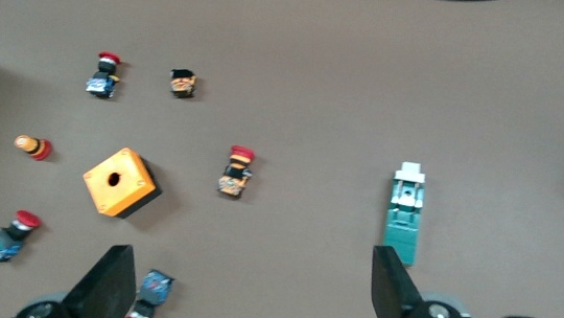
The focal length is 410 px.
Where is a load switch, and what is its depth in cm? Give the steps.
Position in the image: (404, 214)
Edges: (386, 211), (421, 216)
Apparent span = √((421 - 386)² + (216 - 211)²) = 35 px
Real span ≈ 4.7 cm
Distance from the camera = focal length · real span / apparent span = 410 · 4.7 / 35 = 55.1 cm
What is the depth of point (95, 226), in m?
0.647
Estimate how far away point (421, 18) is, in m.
0.702
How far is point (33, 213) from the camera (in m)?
0.671
